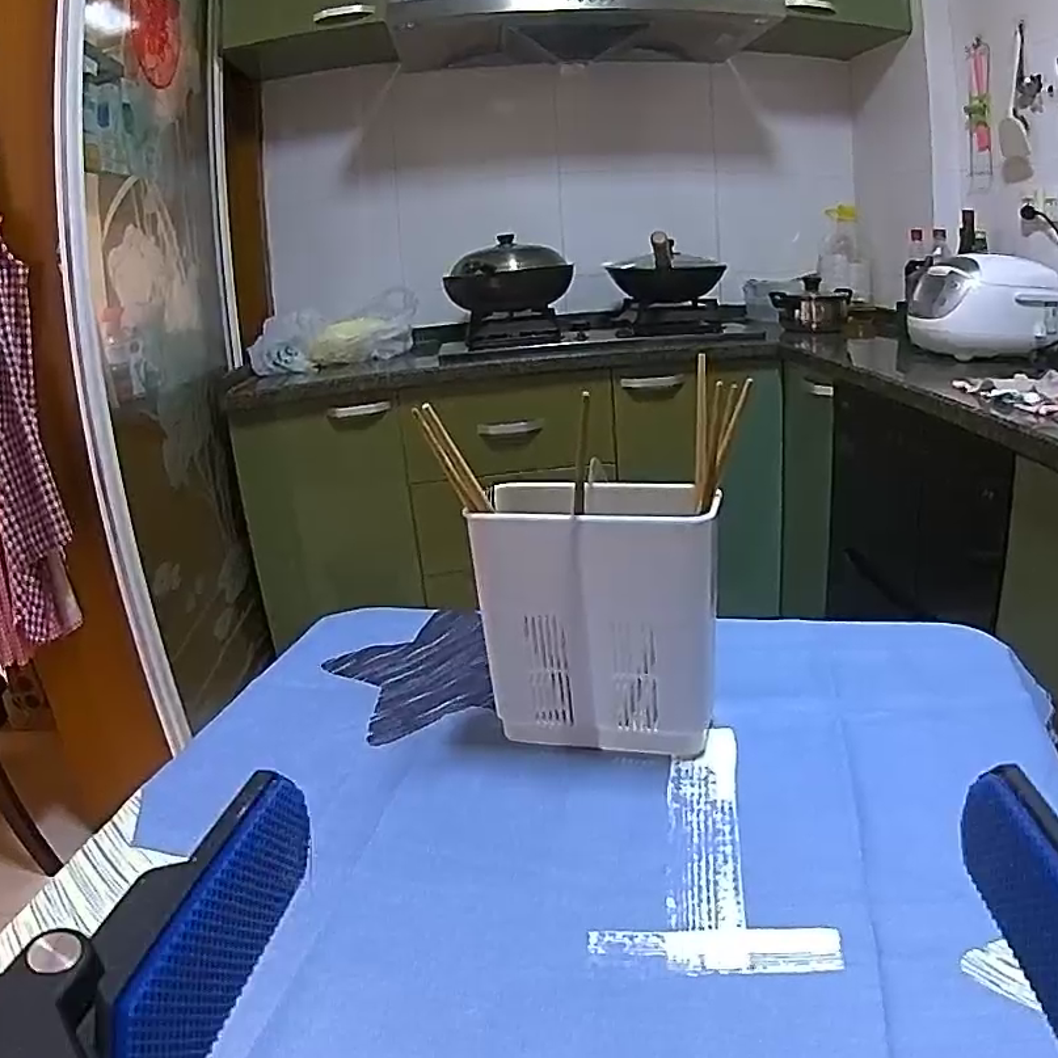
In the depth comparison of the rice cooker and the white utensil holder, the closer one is the white utensil holder.
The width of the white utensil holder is fourteen centimetres.
